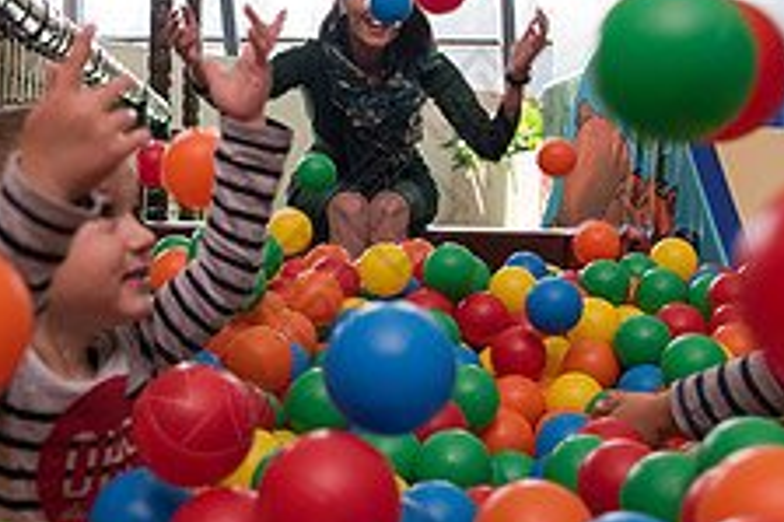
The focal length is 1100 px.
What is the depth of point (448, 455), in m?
1.31
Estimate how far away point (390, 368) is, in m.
0.85
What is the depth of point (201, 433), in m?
0.87
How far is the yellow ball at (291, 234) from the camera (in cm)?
223.0
